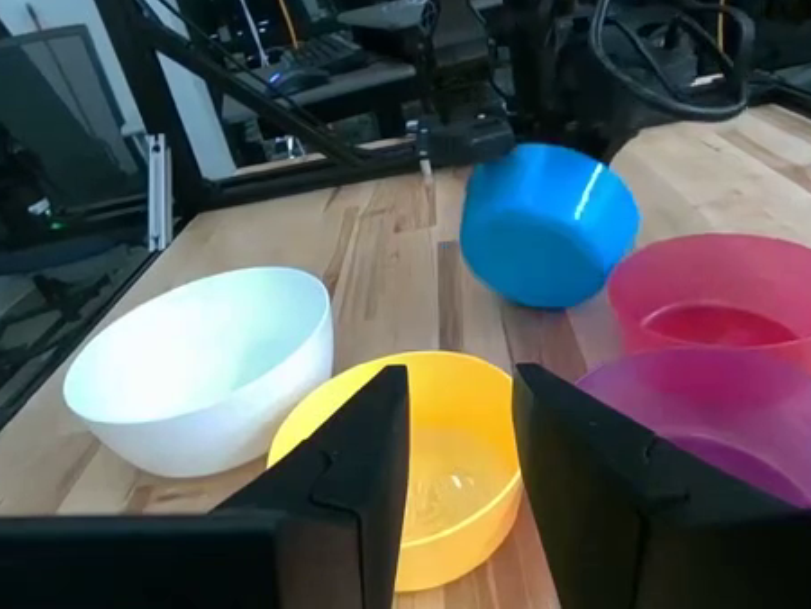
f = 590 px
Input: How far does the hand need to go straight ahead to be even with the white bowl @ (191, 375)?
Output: 0.254 m
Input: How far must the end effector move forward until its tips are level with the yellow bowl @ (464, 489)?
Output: 0.129 m
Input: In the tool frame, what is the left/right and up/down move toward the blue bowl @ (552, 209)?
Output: right 0.072 m, then down 0.023 m
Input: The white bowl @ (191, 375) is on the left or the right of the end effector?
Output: left
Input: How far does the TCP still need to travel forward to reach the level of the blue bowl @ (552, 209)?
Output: 0.241 m
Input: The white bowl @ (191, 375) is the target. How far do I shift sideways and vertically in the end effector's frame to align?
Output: left 0.160 m, then down 0.140 m
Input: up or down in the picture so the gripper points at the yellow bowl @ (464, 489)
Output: down
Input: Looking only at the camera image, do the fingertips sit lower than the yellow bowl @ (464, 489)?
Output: no
